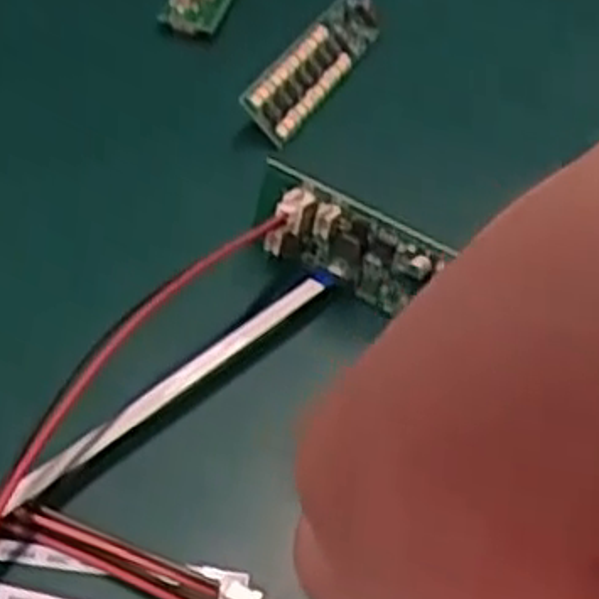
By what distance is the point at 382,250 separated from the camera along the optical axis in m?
0.252

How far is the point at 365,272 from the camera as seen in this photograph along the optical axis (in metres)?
0.257

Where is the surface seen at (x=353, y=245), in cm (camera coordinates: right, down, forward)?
(1.2, -1.2, 25.1)

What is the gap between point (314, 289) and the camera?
25.2cm

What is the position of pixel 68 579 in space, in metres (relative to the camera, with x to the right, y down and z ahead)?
(-0.041, 0.049, 0.193)

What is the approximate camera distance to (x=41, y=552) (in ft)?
0.641

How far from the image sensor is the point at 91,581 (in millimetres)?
193

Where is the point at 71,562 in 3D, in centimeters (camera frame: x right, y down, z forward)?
(-4.0, 4.7, 19.5)

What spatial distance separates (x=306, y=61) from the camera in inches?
12.85

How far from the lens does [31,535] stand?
196mm

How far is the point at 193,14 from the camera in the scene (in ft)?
1.145

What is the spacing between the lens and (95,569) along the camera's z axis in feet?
0.637
